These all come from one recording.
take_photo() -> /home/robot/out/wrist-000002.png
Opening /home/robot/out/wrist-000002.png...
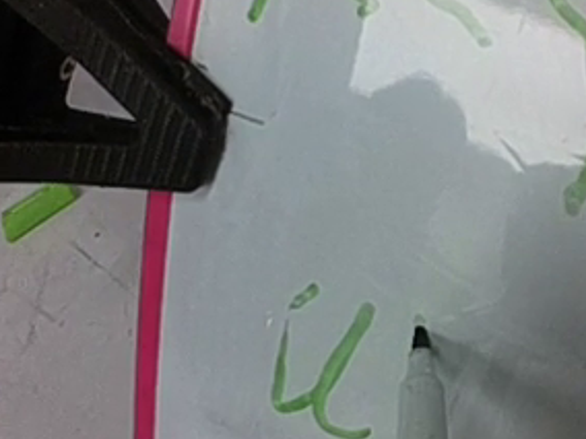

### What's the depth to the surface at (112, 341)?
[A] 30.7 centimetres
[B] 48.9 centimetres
[A] 30.7 centimetres

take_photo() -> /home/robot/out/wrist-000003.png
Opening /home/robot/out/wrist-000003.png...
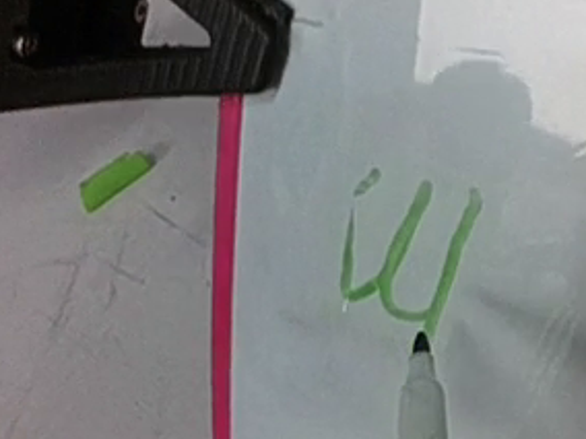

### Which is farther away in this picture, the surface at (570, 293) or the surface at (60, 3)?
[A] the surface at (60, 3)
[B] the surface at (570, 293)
[A] the surface at (60, 3)

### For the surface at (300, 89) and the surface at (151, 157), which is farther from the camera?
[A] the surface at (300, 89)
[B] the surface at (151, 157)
[B] the surface at (151, 157)

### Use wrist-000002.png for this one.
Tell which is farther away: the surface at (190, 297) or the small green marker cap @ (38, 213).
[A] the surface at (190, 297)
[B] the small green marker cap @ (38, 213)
[B] the small green marker cap @ (38, 213)

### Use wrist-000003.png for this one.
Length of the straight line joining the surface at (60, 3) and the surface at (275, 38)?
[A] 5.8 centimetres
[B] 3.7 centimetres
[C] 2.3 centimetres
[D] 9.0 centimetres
[A] 5.8 centimetres

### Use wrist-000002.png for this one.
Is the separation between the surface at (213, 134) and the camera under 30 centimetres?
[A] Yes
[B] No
[A] Yes

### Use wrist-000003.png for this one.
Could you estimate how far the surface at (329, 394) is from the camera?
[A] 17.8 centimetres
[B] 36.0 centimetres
[A] 17.8 centimetres

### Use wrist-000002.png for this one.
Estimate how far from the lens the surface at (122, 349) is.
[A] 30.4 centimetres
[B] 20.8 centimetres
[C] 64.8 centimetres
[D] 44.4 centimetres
[A] 30.4 centimetres

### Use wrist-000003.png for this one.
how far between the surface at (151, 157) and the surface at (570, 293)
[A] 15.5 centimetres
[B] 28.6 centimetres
[B] 28.6 centimetres

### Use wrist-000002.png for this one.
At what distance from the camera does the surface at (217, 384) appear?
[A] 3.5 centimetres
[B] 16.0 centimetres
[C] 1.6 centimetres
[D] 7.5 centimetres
[B] 16.0 centimetres

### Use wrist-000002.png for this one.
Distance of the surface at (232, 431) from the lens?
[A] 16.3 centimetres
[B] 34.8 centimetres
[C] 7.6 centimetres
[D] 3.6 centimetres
[A] 16.3 centimetres

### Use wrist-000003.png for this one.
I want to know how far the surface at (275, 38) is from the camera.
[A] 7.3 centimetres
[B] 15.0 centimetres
[B] 15.0 centimetres

